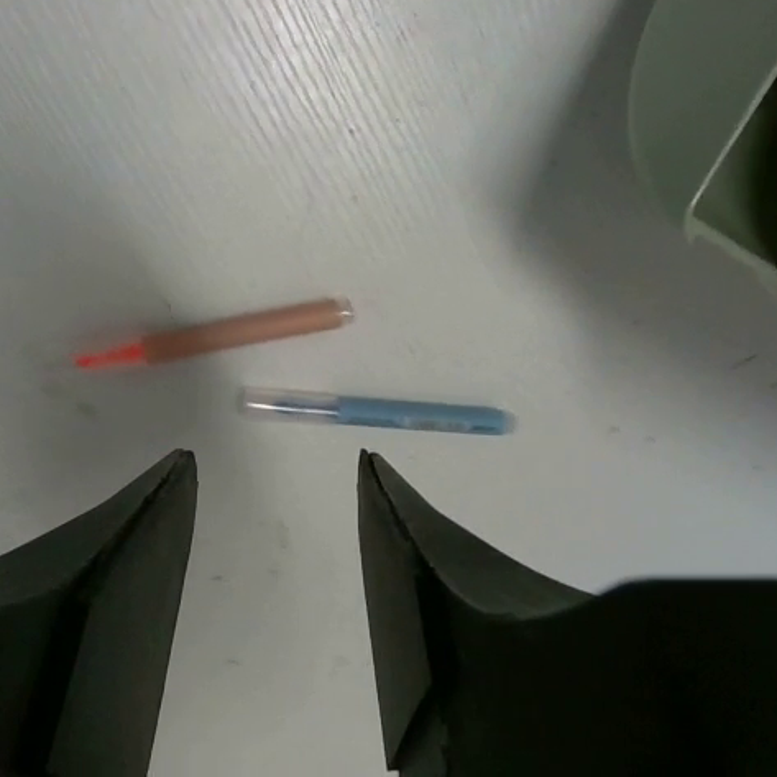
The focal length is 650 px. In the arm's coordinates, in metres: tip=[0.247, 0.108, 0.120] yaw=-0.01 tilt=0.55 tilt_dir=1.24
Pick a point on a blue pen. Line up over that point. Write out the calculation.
Blue pen: at (293, 406)
Going straight down, the gripper lands at: (234, 338)
Error right in the image ≈ 0.023 m
Error up in the image ≈ -0.032 m
Image right, in the arm's axes = (cos(yaw), sin(yaw)) = (cos(-0.01), sin(-0.01)) = (1.000, -0.010)
Image up, in the arm's axes = (-sin(yaw), cos(yaw)) = (0.010, 1.000)
Move = error right * image right + error up * image up = 0.023 * (1.000, -0.010) + (-0.032) * (0.010, 1.000) = (0.023, -0.032) m
New position = tip + move = (0.247, 0.108) + (0.023, -0.032) = (0.270, 0.076) m
Distance to move = sqrt(0.023^2 + (-0.032)^2) = 0.039 m
Lined up before the move (within 0.02 m)? 0.039 >= 0.02, so no
